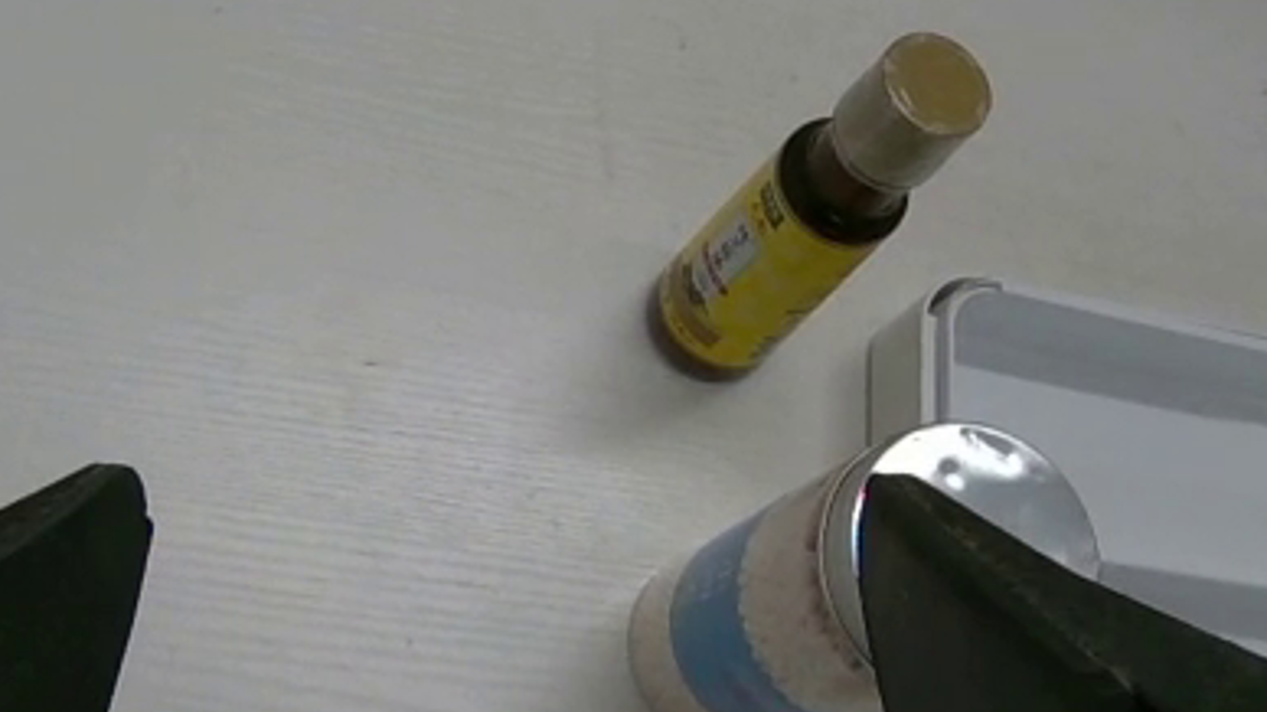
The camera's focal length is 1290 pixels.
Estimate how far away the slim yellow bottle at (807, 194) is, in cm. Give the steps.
True size ≈ 3.5 cm
Edge pixels: (772, 159), (866, 254)
Size in pixels = √((866 - 772)² + (254 - 159)²) = 134 px
Depth = focal length · true size / size in pixels = 1290 · 3.5 / 134 = 33.7 cm
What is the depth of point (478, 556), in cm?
38.3
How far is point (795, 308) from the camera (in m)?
0.37
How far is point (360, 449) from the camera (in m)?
0.39
